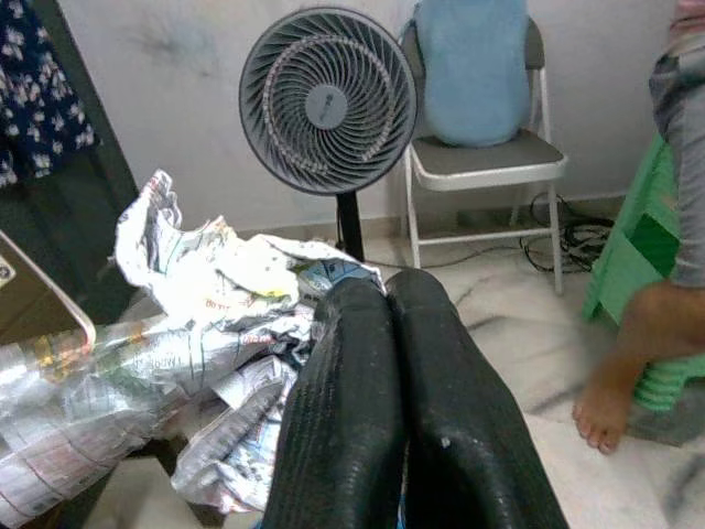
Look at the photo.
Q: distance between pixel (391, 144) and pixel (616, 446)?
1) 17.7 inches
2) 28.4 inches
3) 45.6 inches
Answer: 2)
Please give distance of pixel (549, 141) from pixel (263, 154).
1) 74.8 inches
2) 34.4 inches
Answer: 2)
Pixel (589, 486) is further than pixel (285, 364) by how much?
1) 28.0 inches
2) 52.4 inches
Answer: 1)
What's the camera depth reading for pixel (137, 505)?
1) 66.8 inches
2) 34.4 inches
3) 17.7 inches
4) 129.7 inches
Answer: 2)
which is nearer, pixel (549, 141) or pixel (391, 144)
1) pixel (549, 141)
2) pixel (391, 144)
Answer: 2)
